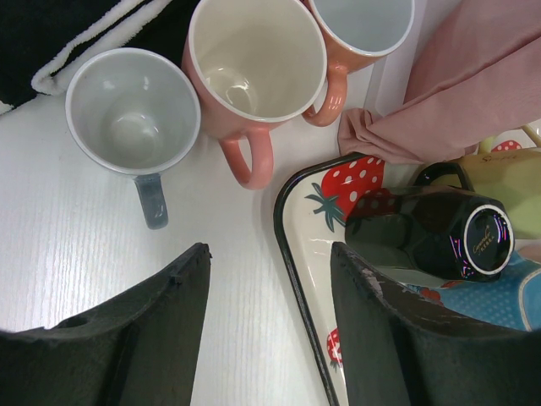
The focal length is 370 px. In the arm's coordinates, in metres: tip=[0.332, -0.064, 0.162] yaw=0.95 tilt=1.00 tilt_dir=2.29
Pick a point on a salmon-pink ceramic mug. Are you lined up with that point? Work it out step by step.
Salmon-pink ceramic mug: at (254, 52)
Spot straight below the gripper: (208, 242)
Gap right in the image ~ 0.024 m
Gap up in the image ~ 0.138 m
Image right, in the arm's axes = (cos(yaw), sin(yaw)) = (cos(0.95), sin(0.95)) = (0.582, 0.813)
Image up, in the arm's axes = (-sin(yaw), cos(yaw)) = (-0.813, 0.582)
Move = gap right * image right + gap up * image up = 0.024 * (0.582, 0.813) + 0.138 * (-0.813, 0.582) = (-0.098, 0.100) m
Target = tip + move = (0.332, -0.064) + (-0.098, 0.100) = (0.234, 0.036) m
Distance to move = sqrt((-0.098)**2 + 0.100**2) = 0.140 m
Lined up (within 0.02 m)? 0.140 >= 0.02, so no
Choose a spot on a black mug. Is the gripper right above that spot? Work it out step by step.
Black mug: at (433, 228)
Spot straight below the gripper: (208, 242)
Gap right in the image ~ 0.135 m
Gap up in the image ~ 0.009 m
Image right, in the arm's axes = (cos(yaw), sin(yaw)) = (cos(0.95), sin(0.95)) = (0.582, 0.813)
Image up, in the arm's axes = (-sin(yaw), cos(yaw)) = (-0.813, 0.582)
Move = gap right * image right + gap up * image up = 0.135 * (0.582, 0.813) + 0.009 * (-0.813, 0.582) = (0.071, 0.115) m
Target = tip + move = (0.332, -0.064) + (0.071, 0.115) = (0.403, 0.051) m
Distance to move = sqrt(0.071**2 + 0.115**2) = 0.135 m
Lined up (within 0.02 m)? 0.135 >= 0.02, so no
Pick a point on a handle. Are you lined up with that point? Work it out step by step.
Handle: at (321, 118)
Spot straight below the gripper: (208, 242)
Gap right in the image ~ 0.065 m
Gap up in the image ~ 0.085 m
Image right, in the arm's axes = (cos(yaw), sin(yaw)) = (cos(0.95), sin(0.95)) = (0.582, 0.813)
Image up, in the arm's axes = (-sin(yaw), cos(yaw)) = (-0.813, 0.582)
Move = gap right * image right + gap up * image up = 0.065 * (0.582, 0.813) + 0.085 * (-0.813, 0.582) = (-0.031, 0.102) m
Target = tip + move = (0.332, -0.064) + (-0.031, 0.102) = (0.301, 0.038) m
Distance to move = sqrt((-0.031)**2 + 0.102**2) = 0.107 m
Lined up (within 0.02 m)? 0.107 >= 0.02, so no
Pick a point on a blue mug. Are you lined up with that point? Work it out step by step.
Blue mug: at (517, 302)
Spot straight below the gripper: (208, 242)
Gap right in the image ~ 0.207 m
Gap up in the image ~ -0.045 m
Image right, in the arm's axes = (cos(yaw), sin(yaw)) = (cos(0.95), sin(0.95)) = (0.582, 0.813)
Image up, in the arm's axes = (-sin(yaw), cos(yaw)) = (-0.813, 0.582)
Move = gap right * image right + gap up * image up = 0.207 * (0.582, 0.813) + (-0.045) * (-0.813, 0.582) = (0.157, 0.142) m
Target = tip + move = (0.332, -0.064) + (0.157, 0.142) = (0.489, 0.078) m
Distance to move = sqrt(0.157**2 + 0.142**2) = 0.212 m
Lined up (within 0.02 m)? 0.212 >= 0.02, so no
